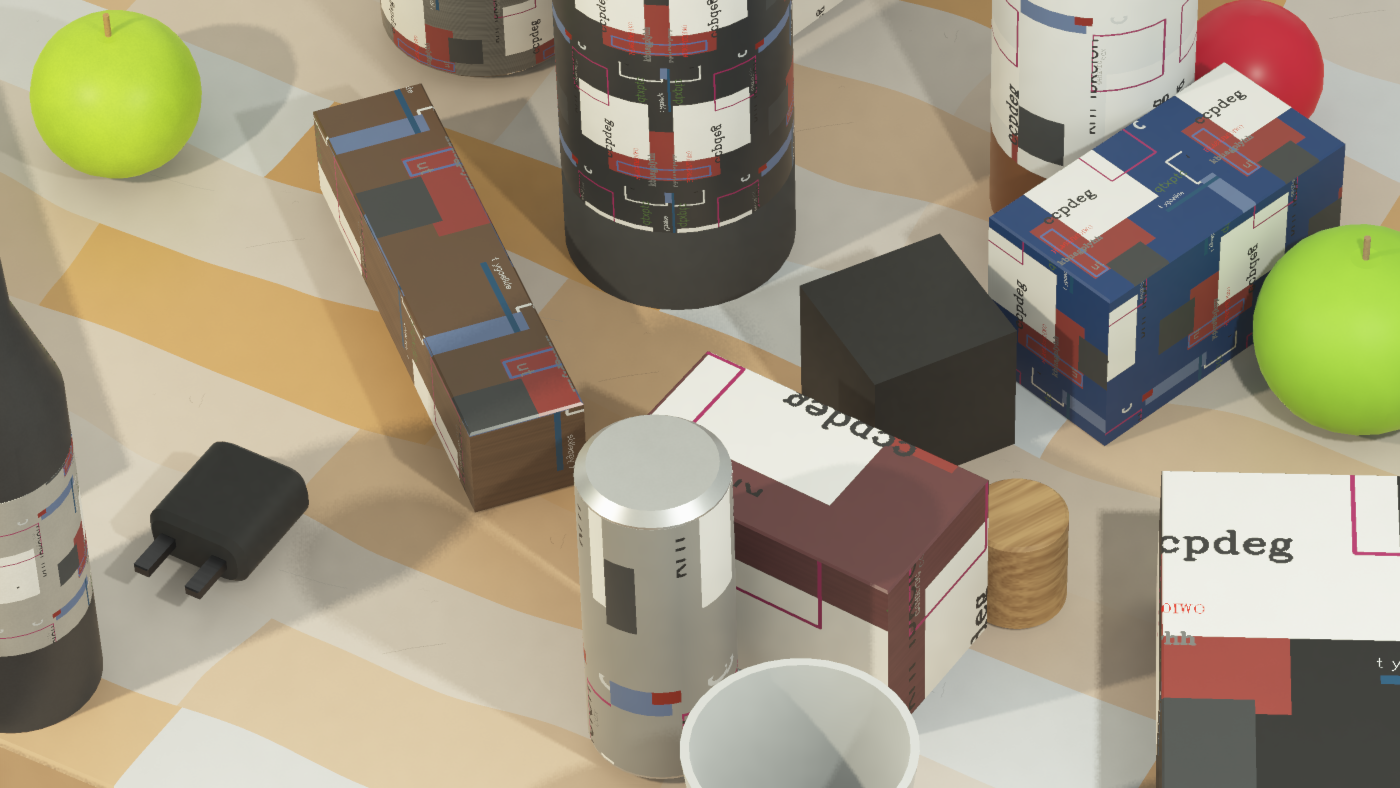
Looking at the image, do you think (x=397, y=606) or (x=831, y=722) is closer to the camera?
(x=831, y=722)

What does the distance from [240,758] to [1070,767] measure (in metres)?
0.289

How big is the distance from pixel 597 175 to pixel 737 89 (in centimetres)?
6.9

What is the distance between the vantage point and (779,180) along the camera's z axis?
2.213 metres

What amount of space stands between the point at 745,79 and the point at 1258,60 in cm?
21.3

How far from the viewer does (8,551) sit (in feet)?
6.637

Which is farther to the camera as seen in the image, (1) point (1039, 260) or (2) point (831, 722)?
(1) point (1039, 260)

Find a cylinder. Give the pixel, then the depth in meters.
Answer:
(1026, 553), 2.082 meters

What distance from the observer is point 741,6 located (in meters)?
2.134

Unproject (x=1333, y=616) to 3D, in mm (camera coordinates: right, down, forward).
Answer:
(215, 76, 2022)

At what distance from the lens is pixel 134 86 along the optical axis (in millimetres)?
2247

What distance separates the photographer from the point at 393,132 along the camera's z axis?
2.242 meters

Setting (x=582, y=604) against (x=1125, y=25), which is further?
(x=1125, y=25)

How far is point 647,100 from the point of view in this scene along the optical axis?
2.156 m

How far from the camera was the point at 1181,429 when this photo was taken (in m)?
2.179

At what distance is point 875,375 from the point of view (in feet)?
6.957

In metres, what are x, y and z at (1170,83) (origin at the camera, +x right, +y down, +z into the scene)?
(0.174, -0.115, 2.193)

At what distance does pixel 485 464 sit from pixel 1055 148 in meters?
0.248
